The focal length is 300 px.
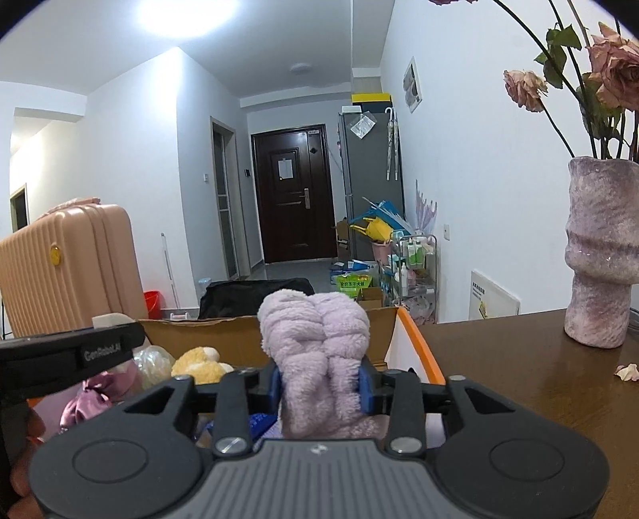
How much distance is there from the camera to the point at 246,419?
0.237ft

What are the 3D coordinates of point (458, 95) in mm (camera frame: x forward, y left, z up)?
(1034, -626, 868)

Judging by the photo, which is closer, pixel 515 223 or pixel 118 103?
pixel 515 223

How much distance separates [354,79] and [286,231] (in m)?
2.512

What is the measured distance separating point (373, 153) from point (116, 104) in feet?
8.958

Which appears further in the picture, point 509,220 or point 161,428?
point 509,220

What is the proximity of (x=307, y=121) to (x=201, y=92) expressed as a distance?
1878mm

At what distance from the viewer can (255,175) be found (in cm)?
436.9

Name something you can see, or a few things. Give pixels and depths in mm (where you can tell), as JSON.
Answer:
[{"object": "pink satin cloth", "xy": [100, 395], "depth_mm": 192}, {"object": "crumpled plastic bag", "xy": [152, 359], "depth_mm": 257}, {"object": "yellow plush toy", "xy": [198, 359], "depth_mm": 260}, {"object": "fallen petal", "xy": [627, 371]}, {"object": "brown table", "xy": [519, 379], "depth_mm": 250}, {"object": "fluffy purple towel", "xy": [316, 331], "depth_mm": 135}]

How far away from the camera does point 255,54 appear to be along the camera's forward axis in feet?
8.165

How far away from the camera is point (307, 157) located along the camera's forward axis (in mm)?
4231

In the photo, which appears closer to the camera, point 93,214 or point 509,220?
point 93,214

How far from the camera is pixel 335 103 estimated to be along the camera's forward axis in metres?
3.886

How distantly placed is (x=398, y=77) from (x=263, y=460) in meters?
2.754

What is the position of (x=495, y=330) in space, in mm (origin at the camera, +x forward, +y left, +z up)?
(361, -245, -60)

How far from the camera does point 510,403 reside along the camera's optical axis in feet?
0.233

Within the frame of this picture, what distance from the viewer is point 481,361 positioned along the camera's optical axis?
0.300 metres

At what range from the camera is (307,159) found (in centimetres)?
424.1
